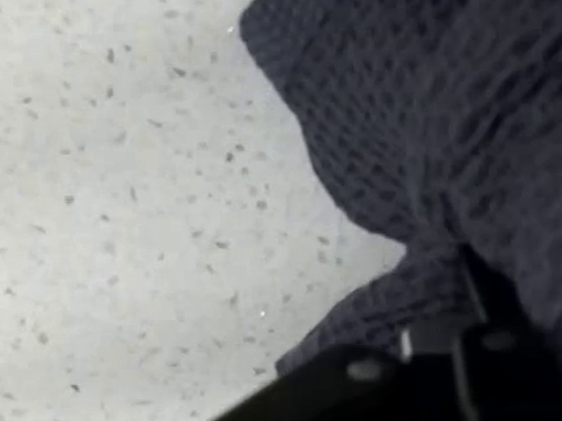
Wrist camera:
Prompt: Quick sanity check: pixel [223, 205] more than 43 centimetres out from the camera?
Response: no

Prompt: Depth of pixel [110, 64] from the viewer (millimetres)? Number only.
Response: 229

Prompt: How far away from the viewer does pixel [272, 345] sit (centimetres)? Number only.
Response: 25.4

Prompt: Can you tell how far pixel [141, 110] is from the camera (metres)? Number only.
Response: 0.232

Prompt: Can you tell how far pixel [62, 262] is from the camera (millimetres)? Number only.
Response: 251

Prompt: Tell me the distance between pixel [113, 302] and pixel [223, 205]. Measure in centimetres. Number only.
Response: 4.1

